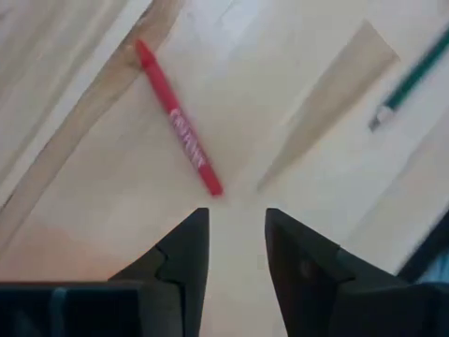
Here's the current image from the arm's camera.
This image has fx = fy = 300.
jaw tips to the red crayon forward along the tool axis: 6.4 cm.
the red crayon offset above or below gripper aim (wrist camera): 2.0 cm up.
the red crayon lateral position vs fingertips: 3.0 cm to the left.
